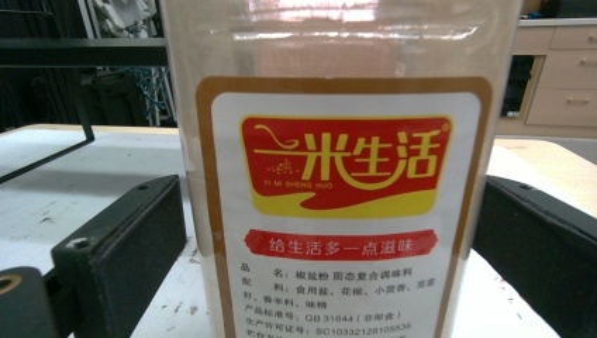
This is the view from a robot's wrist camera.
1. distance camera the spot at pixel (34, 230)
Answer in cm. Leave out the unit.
26.5
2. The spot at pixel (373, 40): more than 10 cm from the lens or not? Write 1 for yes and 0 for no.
0
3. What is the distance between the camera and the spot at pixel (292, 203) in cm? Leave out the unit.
6.1
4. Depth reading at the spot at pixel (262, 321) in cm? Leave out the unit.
6.4
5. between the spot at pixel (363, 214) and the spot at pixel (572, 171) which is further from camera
spot at pixel (572, 171)
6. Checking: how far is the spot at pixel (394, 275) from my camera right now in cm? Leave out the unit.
6.7
